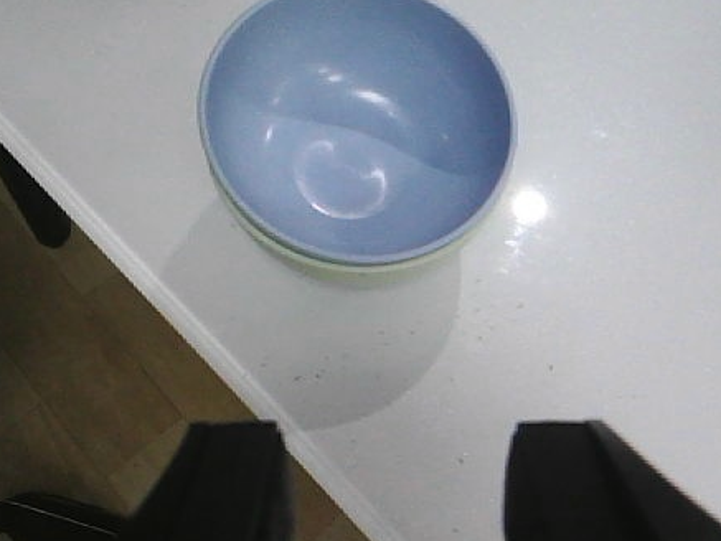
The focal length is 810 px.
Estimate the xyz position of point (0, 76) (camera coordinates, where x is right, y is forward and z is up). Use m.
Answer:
(-0.188, 0.431, 0.101)

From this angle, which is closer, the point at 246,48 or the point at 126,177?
the point at 246,48

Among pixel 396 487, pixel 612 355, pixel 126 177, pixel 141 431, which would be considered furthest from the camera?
pixel 141 431

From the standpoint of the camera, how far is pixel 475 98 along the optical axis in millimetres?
370

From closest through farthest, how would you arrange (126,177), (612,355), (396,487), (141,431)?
(396,487)
(612,355)
(126,177)
(141,431)

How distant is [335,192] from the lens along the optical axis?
38.6 centimetres

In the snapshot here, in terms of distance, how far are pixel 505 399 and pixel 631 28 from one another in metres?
0.237

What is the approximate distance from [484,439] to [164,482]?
27.2 centimetres

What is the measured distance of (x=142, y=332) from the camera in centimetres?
119.5

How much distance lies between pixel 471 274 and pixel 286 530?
29.1 cm

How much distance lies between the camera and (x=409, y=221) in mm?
371

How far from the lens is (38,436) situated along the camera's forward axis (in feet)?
3.709

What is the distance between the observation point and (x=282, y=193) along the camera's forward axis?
37.4cm

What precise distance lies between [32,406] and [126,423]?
134 millimetres

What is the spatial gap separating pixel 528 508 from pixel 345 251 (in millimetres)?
266

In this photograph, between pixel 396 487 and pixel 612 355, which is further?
pixel 612 355

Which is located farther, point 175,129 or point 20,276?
point 20,276

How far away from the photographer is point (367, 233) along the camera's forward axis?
14.64 inches

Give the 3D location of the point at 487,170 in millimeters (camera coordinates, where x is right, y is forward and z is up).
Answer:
(56, 357, 44)

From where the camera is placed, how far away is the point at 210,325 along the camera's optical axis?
374 mm

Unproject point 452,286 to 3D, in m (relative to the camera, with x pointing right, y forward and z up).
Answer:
(0.044, 0.386, -0.007)

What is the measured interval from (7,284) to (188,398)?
332 millimetres

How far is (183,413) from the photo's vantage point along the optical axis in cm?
114.5
